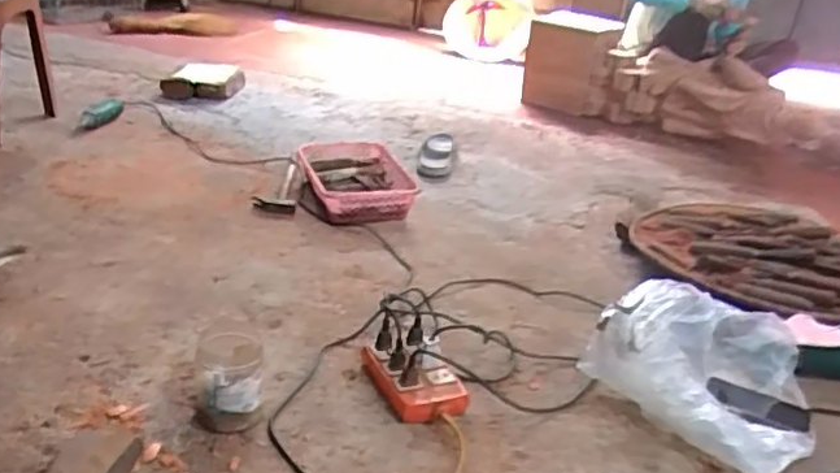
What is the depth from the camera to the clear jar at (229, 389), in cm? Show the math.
Edge pixels: (229, 331), (229, 433)
True size across the line of sight ≈ 14.1 cm
Apparent size = 433 − 331 = 102 px
Focal length ≈ 730 px
Depth = focal length × true size ÷ apparent size = 730 × 14.1 ÷ 102 = 100.9 cm
